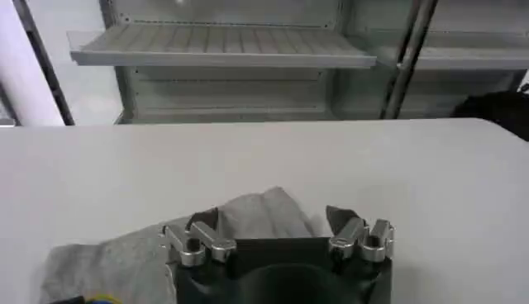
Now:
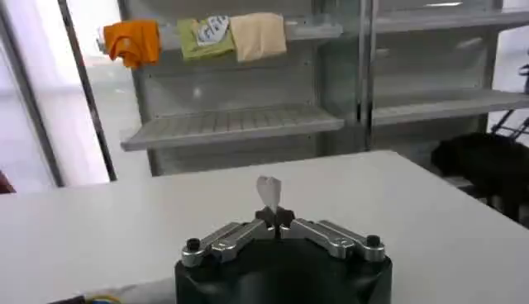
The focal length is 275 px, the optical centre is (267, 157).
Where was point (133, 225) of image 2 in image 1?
[44, 252]
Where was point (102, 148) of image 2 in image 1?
[40, 56]
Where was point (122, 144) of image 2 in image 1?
[73, 53]
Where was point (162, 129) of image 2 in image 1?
[133, 39]
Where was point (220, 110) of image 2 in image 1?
[212, 22]
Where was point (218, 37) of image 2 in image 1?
out of view
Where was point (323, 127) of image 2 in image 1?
[348, 63]
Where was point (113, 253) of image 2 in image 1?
out of view
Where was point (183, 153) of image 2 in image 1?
[161, 74]
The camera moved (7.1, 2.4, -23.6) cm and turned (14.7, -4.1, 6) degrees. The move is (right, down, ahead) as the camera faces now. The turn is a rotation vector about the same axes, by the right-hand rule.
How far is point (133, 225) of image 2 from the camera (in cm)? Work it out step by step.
Match in image 1: (44, 252)
Lens distortion: small
With the camera's turn undone = (44, 252) rotated by (-14.7, 4.1, -6) degrees = (62, 358)
Disparity in y = 358 − 225 = 133 px
Pixels from centre = 358 − 157 = 201 px
Depth = (focal length × move down − pixels from centre × move ahead) / disparity = (275 × 2.4 − 201 × (-23.6)) / 133 = (660 − (-4743.6)) / 133 = 5403.6 / 133 = 40.6 cm
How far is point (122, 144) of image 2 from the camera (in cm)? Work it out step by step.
Match in image 1: (73, 53)
Lens distortion: small
With the camera's turn undone = (73, 53) rotated by (-14.7, 4.1, -6) degrees = (104, 148)
Disparity in x = 104 − 122 = -18 px
Pixels from centre = 104 − 267 = -163 px
Depth = (focal length × move right − pixels from centre × move ahead) / disparity = (275 × 7.1 − (-163) × (-23.6)) / (-18) = (1952.5 − 3846.8) / (-18) = -1894.3 / (-18) = 105.2 cm
